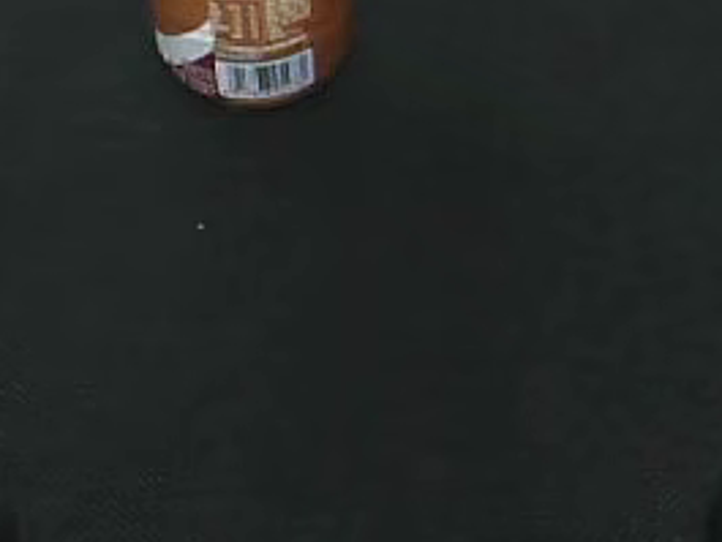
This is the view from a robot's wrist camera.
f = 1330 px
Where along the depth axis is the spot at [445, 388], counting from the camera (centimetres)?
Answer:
31.5
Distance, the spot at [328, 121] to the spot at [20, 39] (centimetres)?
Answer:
9.3
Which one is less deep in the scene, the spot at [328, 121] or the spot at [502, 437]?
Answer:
spot at [502, 437]
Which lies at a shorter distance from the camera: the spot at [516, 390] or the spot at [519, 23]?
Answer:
spot at [516, 390]
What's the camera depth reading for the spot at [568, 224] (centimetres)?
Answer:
34.4
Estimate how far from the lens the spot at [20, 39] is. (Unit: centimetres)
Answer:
38.4
